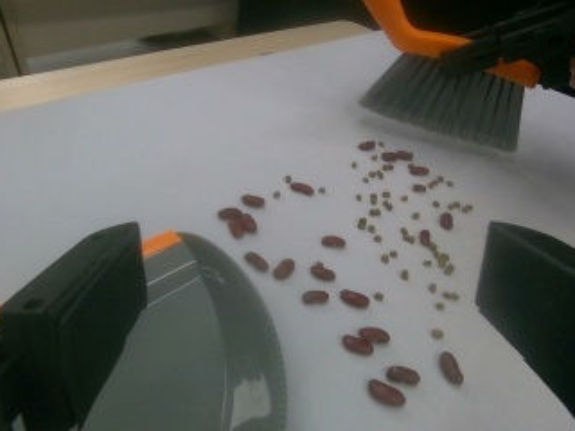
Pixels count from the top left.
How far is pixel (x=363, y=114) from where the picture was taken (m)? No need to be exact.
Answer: ~0.39 m.
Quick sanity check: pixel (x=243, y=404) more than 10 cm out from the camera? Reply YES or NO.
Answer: YES.
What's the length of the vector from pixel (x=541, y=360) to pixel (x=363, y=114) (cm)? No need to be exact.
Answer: ~34 cm.
